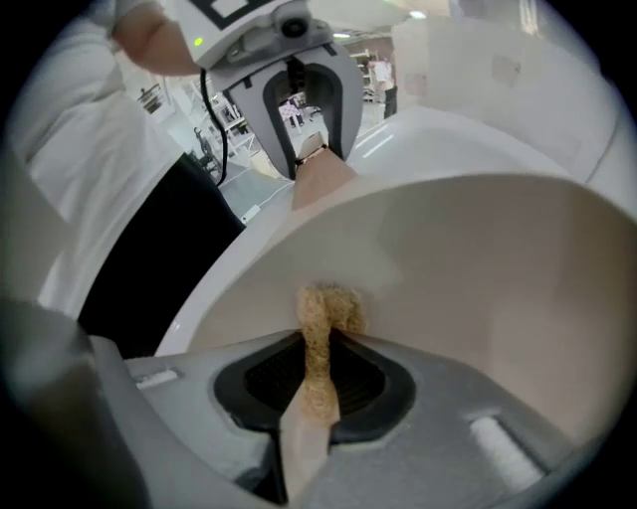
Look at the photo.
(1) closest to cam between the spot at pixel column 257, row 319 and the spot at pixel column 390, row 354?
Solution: The spot at pixel column 390, row 354
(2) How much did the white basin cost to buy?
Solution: I can't tell what the basin cost from a photo.
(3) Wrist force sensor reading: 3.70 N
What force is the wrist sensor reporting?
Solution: The wrist sensor is reporting a force of 3.70 N.
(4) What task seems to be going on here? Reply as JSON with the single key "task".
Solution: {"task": "possibly wiping or scrubbing the inside of a white basin"}
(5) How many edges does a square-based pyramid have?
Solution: Eight edges
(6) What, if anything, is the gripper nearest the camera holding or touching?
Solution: It appears to be holding a tan, rough-textured, bent piece of material at its tip.
